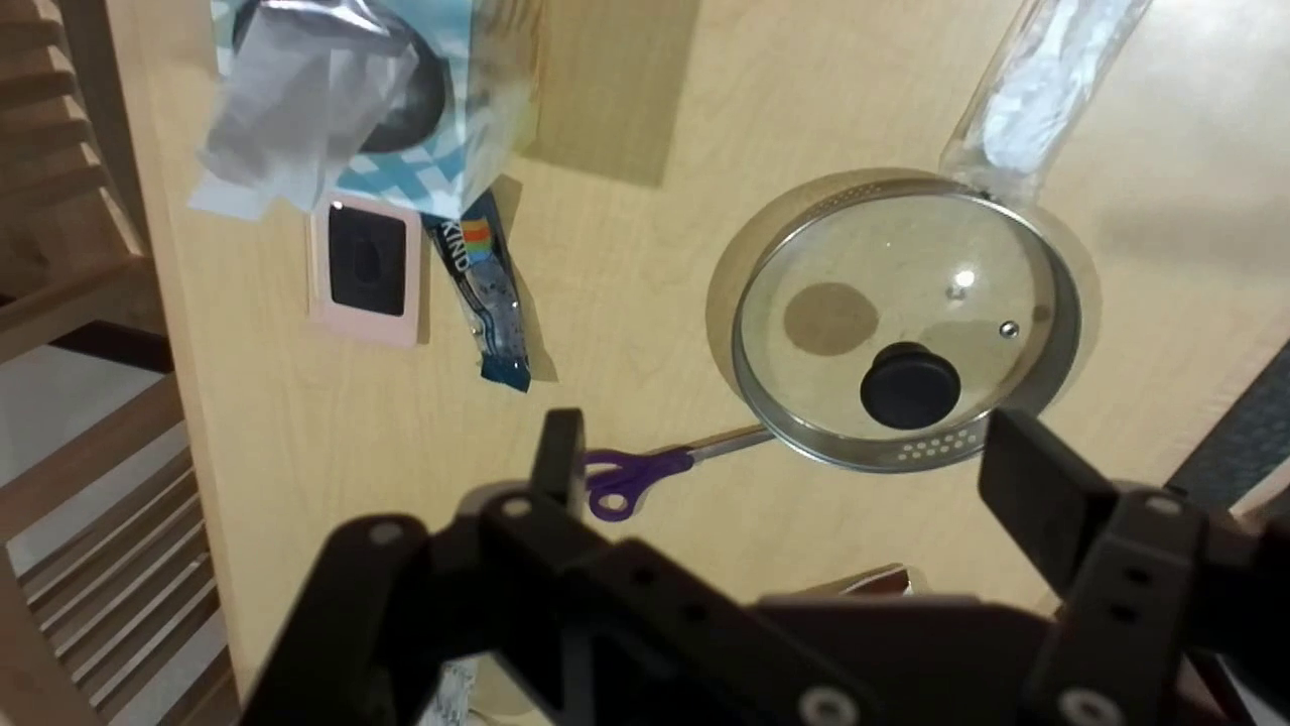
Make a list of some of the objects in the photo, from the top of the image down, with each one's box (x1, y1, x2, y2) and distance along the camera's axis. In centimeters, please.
wooden chair: [0, 0, 237, 726]; 81.5 cm
clear plastic packet: [941, 0, 1150, 205]; 37.7 cm
clear plastic packet: [189, 0, 418, 219]; 29.0 cm
blue tissue box: [211, 0, 542, 219]; 32.1 cm
glass pot lid: [733, 178, 1079, 471]; 48.9 cm
clear plastic packet: [422, 191, 531, 392]; 47.6 cm
purple scissors: [586, 426, 774, 521]; 59.4 cm

